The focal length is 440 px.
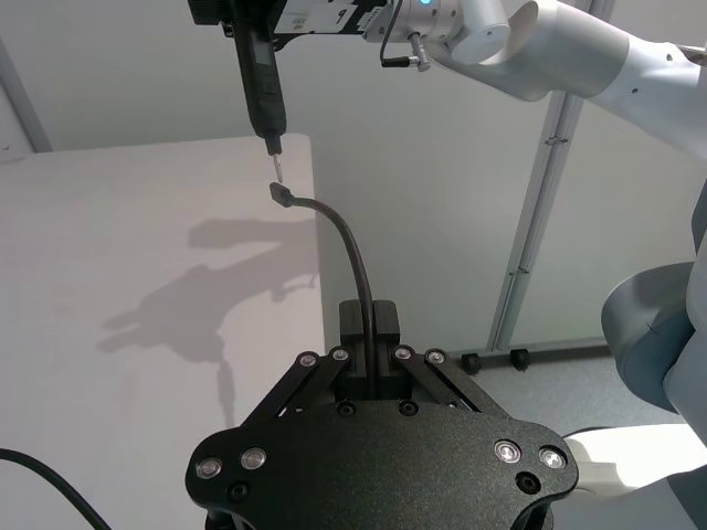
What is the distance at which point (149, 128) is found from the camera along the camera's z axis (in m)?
0.78

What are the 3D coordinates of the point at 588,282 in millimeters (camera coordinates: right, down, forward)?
(546, 36, 1000)

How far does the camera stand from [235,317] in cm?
42.3

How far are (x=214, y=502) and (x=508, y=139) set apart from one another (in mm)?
821

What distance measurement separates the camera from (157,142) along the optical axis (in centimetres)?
79.0

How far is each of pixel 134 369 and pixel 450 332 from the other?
2.656ft

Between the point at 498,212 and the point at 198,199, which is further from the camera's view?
the point at 498,212

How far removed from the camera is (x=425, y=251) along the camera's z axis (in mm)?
923

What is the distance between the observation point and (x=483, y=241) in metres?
0.92

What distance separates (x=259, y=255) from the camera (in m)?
0.50

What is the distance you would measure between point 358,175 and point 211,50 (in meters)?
0.32

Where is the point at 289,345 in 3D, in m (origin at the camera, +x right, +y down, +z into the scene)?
(-0.056, 0.070, 0.390)

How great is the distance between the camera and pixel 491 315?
1.04 m

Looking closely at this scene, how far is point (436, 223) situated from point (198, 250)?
0.52 meters

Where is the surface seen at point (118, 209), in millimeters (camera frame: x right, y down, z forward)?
(-323, -80, 598)

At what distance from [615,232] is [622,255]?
2.83 inches

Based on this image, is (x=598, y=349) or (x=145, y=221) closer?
(x=145, y=221)

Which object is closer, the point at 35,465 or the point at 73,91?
the point at 35,465

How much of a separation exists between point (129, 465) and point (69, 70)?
0.69 m

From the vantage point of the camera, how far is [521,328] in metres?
1.07

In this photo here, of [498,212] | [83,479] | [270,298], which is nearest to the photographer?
[83,479]

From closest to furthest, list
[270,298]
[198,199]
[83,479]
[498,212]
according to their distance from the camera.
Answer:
[83,479], [270,298], [198,199], [498,212]

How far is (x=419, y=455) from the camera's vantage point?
0.11m
